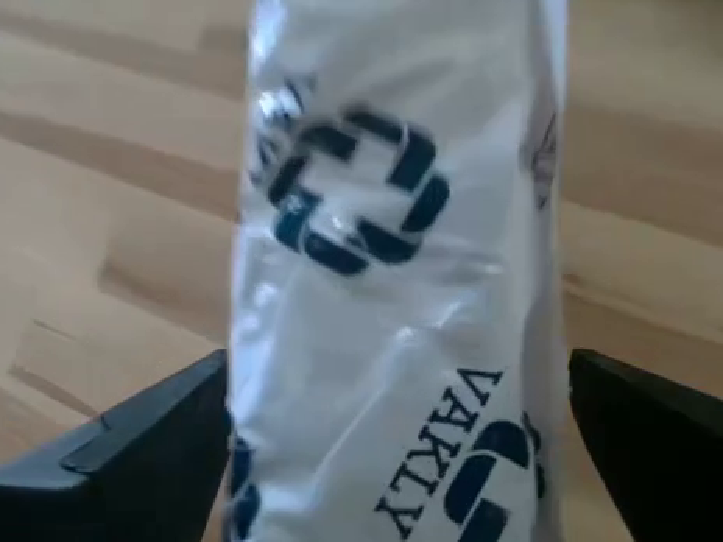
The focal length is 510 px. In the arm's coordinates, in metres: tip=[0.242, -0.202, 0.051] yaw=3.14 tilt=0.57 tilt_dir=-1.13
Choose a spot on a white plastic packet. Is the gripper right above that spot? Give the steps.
White plastic packet: pixel (395, 281)
Spot straight below the gripper: (413, 368)
Error right in the picture ≈ 0.006 m (as if seen from straight overhead; perspective puts the point's pixel left of the landing spot)
Error up in the picture ≈ 0.012 m
Picture right, in the arm's axes = (cos(yaw), sin(yaw)) = (cos(3.14), sin(3.14)) = (-1.000, 0.002)
Picture up, in the arm's axes = (-sin(yaw), cos(yaw)) = (-0.002, -1.000)
Move = error right × picture right + error up × picture up = 0.006 × (-1.000, 0.002) + 0.012 × (-0.002, -1.000) = (-0.006, -0.012) m
New position = tip + move = (0.242, -0.202) + (-0.006, -0.012) = (0.236, -0.214) m
Distance to move = √((-0.006)² + (-0.012)²) = 0.013 m
Lined up (within 0.02 m)? 0.013 < 0.02, so yes
